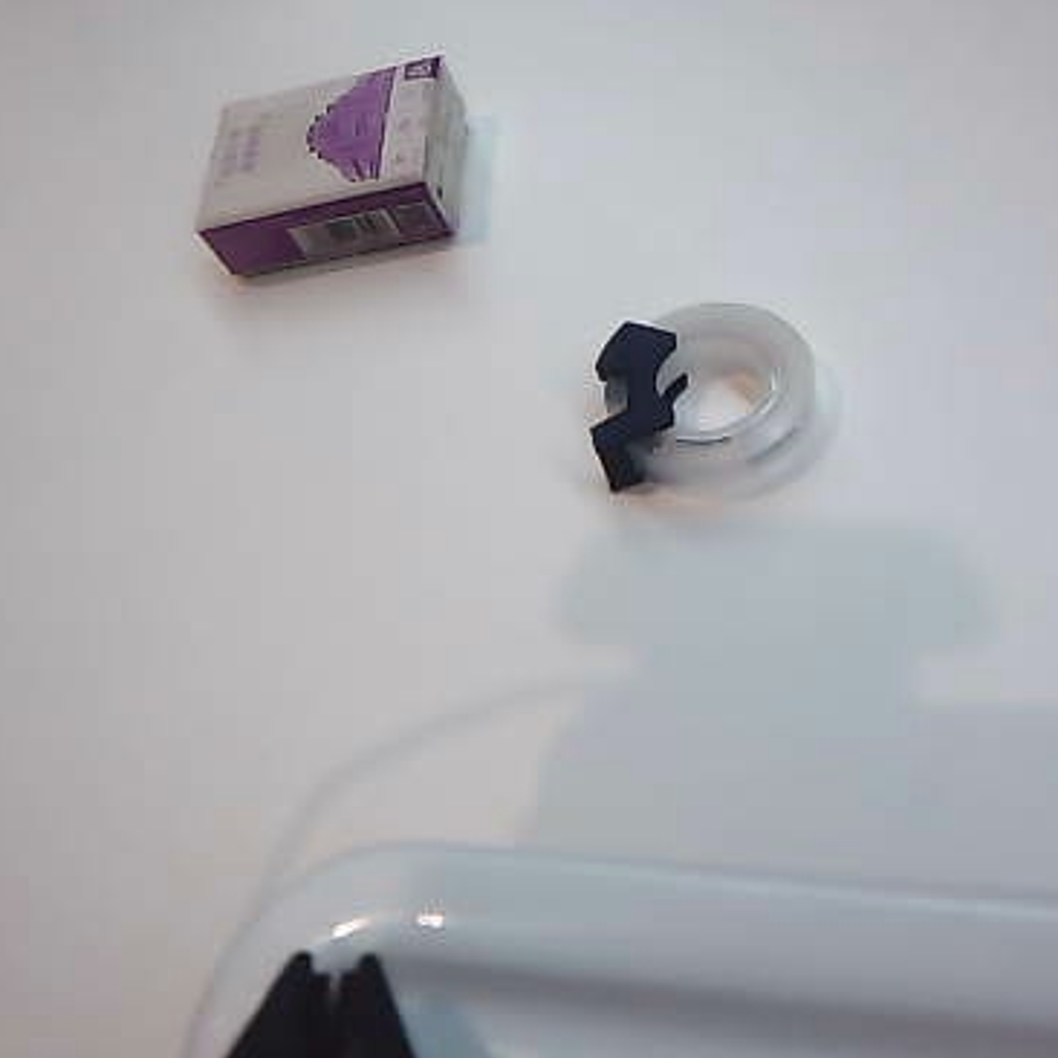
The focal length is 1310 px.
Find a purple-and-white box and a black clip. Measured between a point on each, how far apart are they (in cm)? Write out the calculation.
Purple-and-white box: at (345, 166), depth: about 38.1 cm
Black clip: at (634, 348), depth: about 31.9 cm
Offset across the image: about 9.7 cm
Depth offset = 38.1 - 31.9 = 6.2 cm
Total distance = sqrt(offset across the image^2 + depth offset^2) = sqrt(9.7^2 + 6.2^2) = 11.5 cm
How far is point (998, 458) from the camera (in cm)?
28.8
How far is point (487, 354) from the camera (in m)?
0.360
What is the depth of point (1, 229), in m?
0.479
